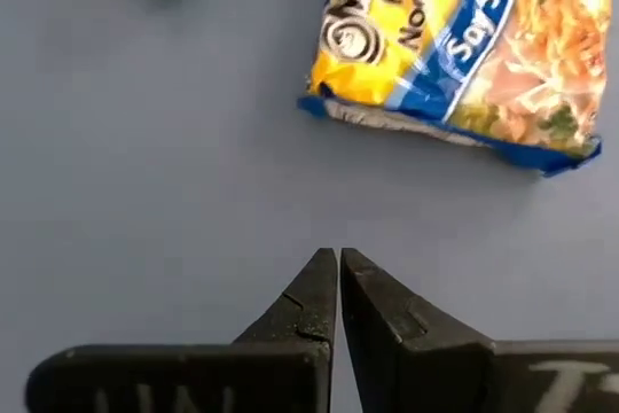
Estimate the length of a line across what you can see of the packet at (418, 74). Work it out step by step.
True size ~ 9.5 cm
Endpoints: (313, 67), (604, 89)
Size in the image = sqrt((604 - 313)**2 + (89 - 67)**2) = 292 px
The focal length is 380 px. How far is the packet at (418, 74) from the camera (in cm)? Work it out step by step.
Depth = focal length * true size / size in the image = 380 * 9.5 / 292 = 12.4 cm
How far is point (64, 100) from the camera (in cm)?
14.2
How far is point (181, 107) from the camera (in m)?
0.14
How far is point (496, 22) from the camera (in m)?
0.12
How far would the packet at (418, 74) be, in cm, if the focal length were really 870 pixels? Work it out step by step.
Depth = focal length * true size / size in the image = 870 * 9.5 / 292 = 28.3 cm
